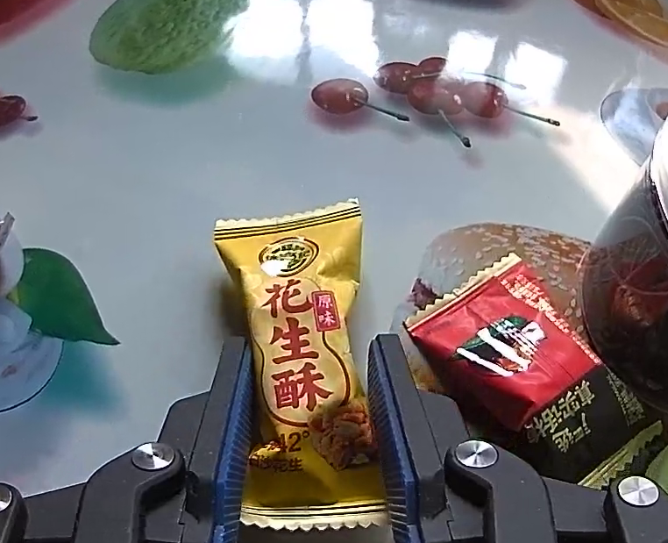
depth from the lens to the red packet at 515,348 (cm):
12.5
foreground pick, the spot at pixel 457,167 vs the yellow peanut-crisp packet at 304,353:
yellow peanut-crisp packet at 304,353
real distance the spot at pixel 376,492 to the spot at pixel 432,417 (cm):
2.5
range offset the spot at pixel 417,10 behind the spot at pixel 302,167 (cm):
4.5
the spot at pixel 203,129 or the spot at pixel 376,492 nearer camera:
spot at pixel 376,492
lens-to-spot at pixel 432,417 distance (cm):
9.2
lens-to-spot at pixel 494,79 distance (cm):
18.7
